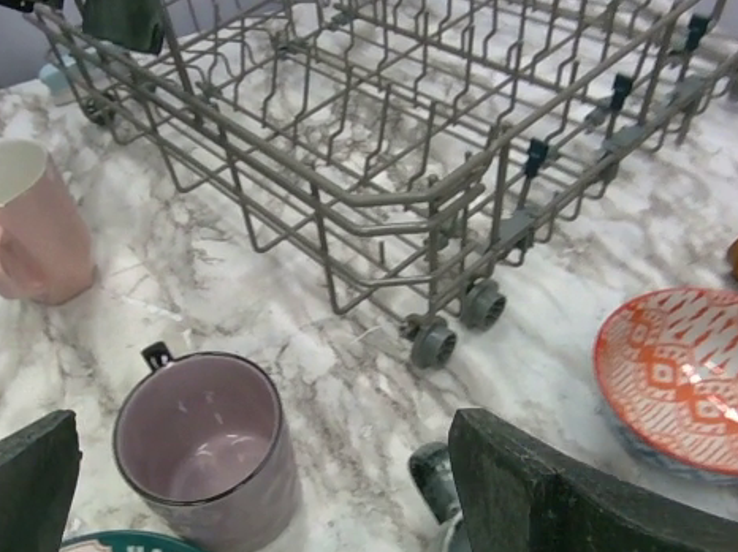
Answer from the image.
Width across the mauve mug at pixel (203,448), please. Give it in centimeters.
10.2 cm
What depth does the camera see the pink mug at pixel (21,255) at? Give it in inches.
17.4 in
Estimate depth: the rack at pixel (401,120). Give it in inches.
23.3 in
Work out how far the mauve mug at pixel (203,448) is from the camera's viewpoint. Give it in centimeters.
39.3 cm
